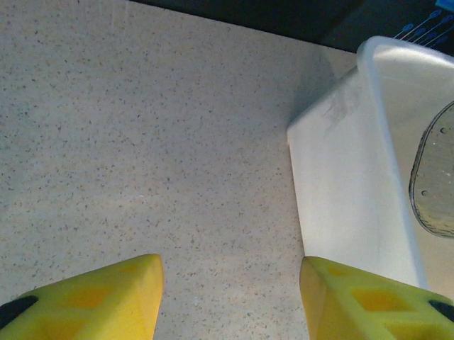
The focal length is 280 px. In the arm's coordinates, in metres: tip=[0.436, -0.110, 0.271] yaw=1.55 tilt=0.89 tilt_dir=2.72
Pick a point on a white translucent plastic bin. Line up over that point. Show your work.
White translucent plastic bin: at (353, 142)
Where the gripper would land: (137, 264)
Offset right in the picture: about 0.198 m
Offset up in the picture: about 0.129 m
Picture right, in the arm's axes = (cos(yaw), sin(yaw)) = (cos(1.55), sin(1.55)) = (0.021, 1.000)
Picture up, in the arm's axes = (-sin(yaw), cos(yaw)) = (-1.000, 0.021)
Move = offset right * picture right + offset up * picture up = 0.198 * (0.021, 1.000) + 0.129 * (-1.000, 0.021) = (-0.125, 0.201) m
Goal = tip + move = (0.436, -0.110) + (-0.125, 0.201) = (0.311, 0.091) m
Distance to move = sqrt((-0.125)^2 + 0.201^2) = 0.237 m
Lined up already (within 0.02 m)? 0.237 >= 0.02, so no
